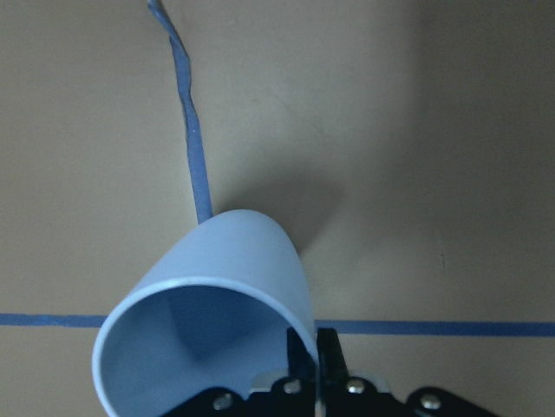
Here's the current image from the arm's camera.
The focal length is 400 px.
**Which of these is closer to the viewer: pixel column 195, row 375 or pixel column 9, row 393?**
pixel column 195, row 375

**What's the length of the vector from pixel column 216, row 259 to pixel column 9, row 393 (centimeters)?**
30.9

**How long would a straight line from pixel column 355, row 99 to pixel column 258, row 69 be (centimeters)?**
5.7

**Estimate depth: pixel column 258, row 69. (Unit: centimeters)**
22.6

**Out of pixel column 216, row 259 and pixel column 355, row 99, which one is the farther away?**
pixel column 355, row 99

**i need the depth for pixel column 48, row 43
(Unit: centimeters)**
23.8

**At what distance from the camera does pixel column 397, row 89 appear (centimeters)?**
21.8

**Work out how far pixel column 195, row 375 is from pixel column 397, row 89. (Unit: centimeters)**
17.6

